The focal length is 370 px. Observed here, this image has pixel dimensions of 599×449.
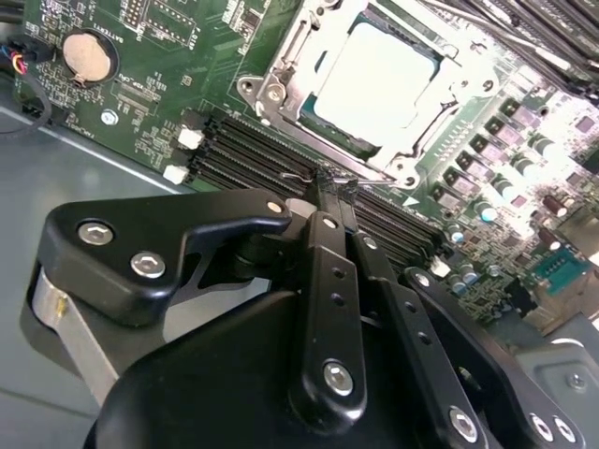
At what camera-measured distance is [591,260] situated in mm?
182

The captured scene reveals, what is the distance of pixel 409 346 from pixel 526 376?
3.8cm

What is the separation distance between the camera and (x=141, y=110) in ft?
0.58

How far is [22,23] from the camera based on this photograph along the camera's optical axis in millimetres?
159

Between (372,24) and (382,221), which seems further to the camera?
(382,221)

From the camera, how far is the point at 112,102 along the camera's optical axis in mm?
175

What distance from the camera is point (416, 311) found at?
9.2cm

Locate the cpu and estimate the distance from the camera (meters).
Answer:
(379, 79), 0.159 meters

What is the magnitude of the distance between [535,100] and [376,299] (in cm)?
13.9

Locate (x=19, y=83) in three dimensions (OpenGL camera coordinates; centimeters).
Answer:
(-13.0, 6.5, -17.2)

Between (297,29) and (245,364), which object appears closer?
(245,364)

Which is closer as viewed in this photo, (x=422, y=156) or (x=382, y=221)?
(x=422, y=156)

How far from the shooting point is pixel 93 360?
6.6 cm

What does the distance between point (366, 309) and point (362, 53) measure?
108 mm

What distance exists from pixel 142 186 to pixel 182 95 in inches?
1.92

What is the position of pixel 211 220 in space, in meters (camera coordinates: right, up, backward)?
(-0.021, 0.001, -0.093)

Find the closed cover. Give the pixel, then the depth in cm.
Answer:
(298, 51), 15.6 cm

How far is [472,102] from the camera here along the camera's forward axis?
0.17 meters

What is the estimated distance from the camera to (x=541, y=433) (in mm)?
75
